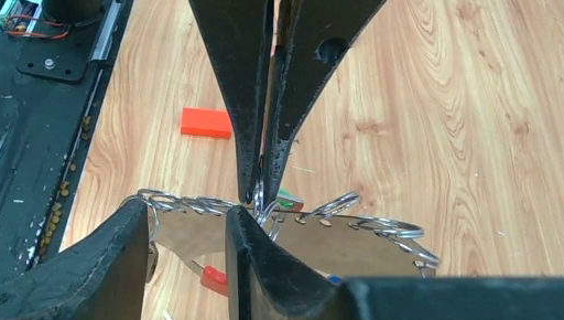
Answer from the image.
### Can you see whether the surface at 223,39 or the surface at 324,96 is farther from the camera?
the surface at 324,96

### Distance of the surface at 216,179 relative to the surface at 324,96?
0.165 m

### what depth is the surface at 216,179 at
0.453 m

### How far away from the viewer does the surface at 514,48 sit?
0.656 m

